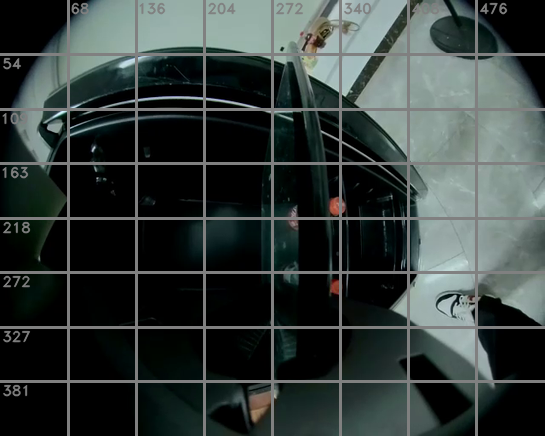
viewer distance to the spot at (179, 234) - 33.7 cm
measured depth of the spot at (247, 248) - 40.6 cm
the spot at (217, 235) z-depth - 38.1 cm
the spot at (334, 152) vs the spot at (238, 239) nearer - the spot at (334, 152)
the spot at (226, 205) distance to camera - 40.2 cm
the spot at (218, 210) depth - 39.1 cm
